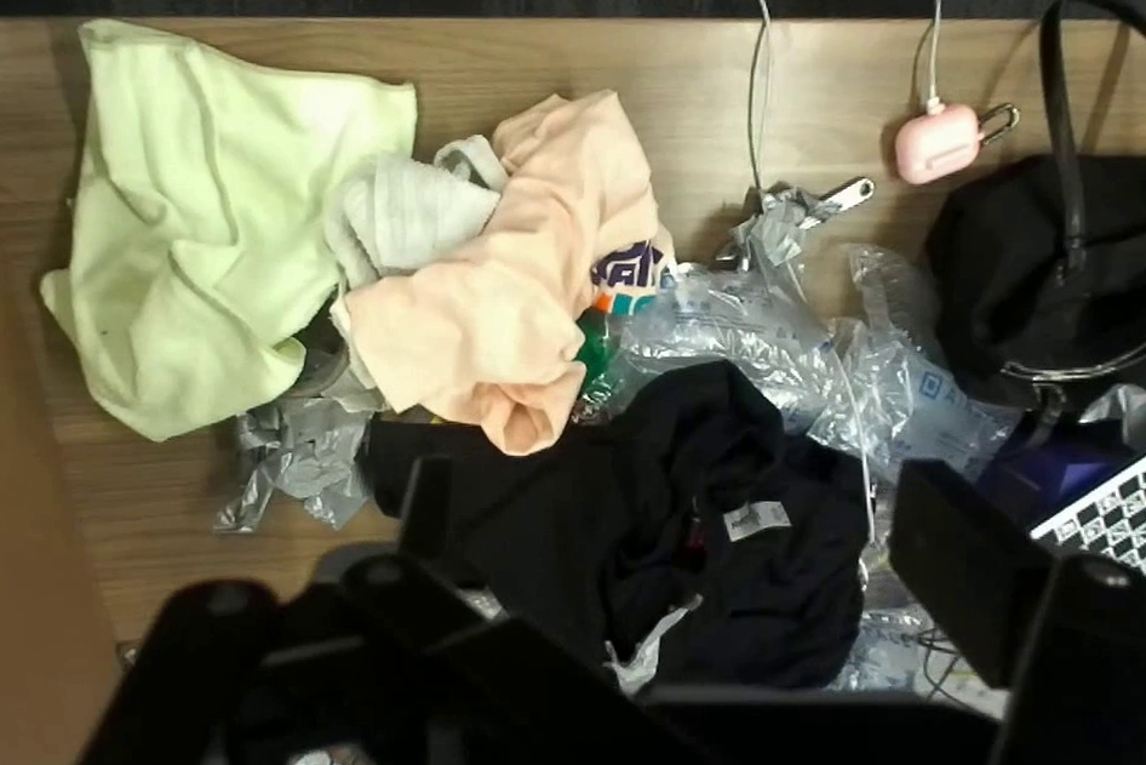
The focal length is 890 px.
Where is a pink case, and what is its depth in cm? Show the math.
Location: (938, 143)
Edge pixels: (895, 161), (979, 125)
Size in pixels = √((979 − 895)² + (161 − 125)²) = 91 px
True size ≈ 7.0 cm
Distance = focal length × true size ÷ size in pixels = 890 × 7.0 ÷ 91 = 68.5 cm
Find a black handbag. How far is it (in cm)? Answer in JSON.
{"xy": [1128, 281], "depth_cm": 71.3}
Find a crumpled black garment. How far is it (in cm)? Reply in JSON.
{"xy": [521, 511], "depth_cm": 64.0}
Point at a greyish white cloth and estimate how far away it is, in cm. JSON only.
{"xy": [414, 213], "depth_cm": 62.2}
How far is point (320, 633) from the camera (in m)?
0.113
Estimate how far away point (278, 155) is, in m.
0.609
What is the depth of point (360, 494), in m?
0.718
